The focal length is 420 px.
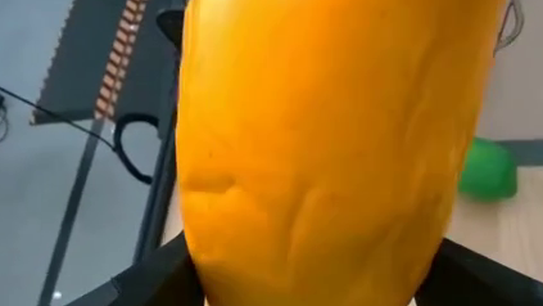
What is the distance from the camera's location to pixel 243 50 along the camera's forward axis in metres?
0.069

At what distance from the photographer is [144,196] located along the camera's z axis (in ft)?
5.337

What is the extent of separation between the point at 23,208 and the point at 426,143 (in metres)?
2.119

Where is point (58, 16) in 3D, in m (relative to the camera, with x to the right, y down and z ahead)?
(-1.197, -0.765, 2.367)

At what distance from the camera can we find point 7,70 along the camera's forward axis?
2334 millimetres

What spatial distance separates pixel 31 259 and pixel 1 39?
1.486 meters

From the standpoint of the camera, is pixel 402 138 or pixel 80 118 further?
pixel 80 118

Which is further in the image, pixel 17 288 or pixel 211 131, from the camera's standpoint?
pixel 17 288

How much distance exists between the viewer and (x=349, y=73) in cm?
6.6

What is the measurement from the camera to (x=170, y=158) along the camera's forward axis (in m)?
0.511

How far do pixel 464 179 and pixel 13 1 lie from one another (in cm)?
302.5

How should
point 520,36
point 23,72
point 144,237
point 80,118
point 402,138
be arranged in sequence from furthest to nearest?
point 23,72, point 80,118, point 144,237, point 520,36, point 402,138

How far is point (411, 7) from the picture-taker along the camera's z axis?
0.063m

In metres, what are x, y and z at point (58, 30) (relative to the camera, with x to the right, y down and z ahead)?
(-1.169, -0.670, 2.307)

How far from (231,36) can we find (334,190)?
0.102 feet

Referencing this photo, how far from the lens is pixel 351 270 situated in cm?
7.9

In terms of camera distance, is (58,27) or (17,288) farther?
(58,27)

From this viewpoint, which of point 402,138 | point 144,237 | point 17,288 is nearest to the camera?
point 402,138

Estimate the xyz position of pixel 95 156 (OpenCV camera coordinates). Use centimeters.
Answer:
(-77.2, 1.5, 182.1)

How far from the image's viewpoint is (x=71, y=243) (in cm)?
165.8

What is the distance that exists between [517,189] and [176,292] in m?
0.359

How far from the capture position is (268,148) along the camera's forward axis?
71 mm
